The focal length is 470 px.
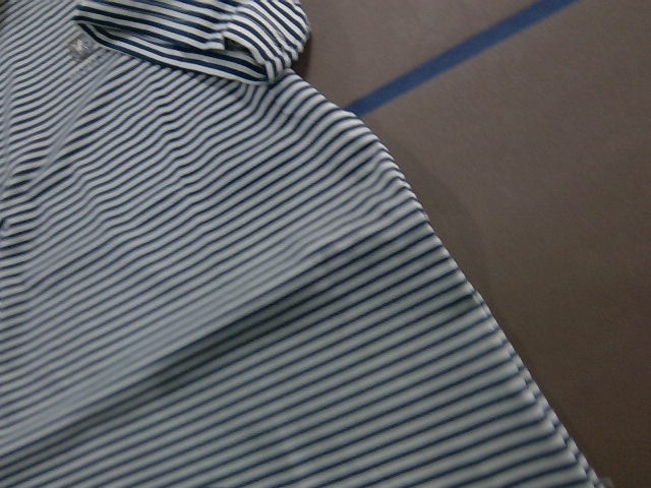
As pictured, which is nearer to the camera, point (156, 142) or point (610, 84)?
point (610, 84)

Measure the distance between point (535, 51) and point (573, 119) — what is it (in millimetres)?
38

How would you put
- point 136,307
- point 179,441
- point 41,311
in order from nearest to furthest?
point 179,441 < point 136,307 < point 41,311

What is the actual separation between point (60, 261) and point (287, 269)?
15.2 centimetres

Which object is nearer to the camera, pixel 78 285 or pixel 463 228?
pixel 463 228

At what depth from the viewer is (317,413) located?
0.216 meters

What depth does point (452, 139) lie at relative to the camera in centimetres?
22.4

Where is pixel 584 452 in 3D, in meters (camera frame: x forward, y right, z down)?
(0.186, 0.102, 0.084)

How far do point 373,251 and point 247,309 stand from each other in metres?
0.070

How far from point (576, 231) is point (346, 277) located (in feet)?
0.333

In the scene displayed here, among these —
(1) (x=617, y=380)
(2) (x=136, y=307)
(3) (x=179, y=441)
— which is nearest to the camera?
(1) (x=617, y=380)

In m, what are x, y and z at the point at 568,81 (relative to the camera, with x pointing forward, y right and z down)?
(0.212, 0.109, -0.073)

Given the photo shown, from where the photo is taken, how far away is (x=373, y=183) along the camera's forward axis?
22.5 centimetres

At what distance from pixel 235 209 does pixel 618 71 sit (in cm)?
19.1

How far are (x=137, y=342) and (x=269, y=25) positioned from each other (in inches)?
7.22

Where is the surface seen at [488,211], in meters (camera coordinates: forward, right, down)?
(0.213, 0.073, -0.014)

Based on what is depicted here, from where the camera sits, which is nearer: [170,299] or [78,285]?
[170,299]

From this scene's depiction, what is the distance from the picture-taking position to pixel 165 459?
239 millimetres

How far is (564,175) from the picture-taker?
206mm

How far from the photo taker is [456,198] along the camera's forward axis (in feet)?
0.718

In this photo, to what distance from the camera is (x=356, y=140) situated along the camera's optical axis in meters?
0.229

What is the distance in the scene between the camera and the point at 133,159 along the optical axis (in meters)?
0.280

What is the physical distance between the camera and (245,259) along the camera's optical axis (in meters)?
0.242
